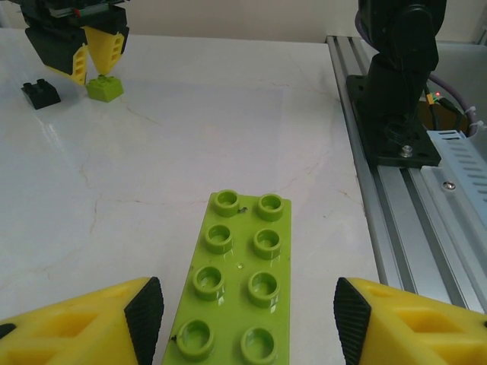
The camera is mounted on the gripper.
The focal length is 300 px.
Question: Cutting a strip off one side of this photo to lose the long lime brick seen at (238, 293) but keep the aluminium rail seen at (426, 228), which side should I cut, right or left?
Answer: left

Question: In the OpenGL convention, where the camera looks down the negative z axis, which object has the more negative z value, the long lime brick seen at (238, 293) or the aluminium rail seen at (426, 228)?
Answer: the aluminium rail

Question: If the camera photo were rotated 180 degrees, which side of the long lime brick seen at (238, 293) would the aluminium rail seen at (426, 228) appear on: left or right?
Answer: left

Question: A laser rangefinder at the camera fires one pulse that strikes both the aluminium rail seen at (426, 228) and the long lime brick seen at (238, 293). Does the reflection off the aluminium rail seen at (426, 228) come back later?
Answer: yes

